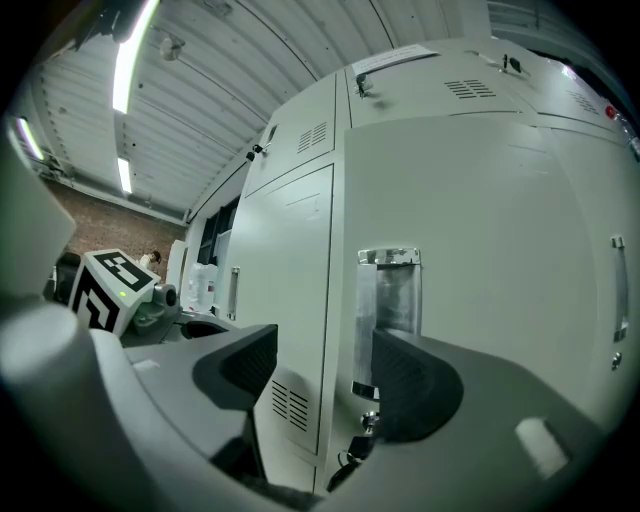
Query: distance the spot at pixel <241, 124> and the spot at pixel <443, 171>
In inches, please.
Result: 84.1
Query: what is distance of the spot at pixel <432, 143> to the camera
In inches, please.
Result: 4.8
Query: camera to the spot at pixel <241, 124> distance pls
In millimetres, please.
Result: 1307
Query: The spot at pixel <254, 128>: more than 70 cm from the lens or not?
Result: yes
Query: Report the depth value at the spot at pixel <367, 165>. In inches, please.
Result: 6.4
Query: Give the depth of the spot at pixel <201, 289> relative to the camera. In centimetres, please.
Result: 115.7
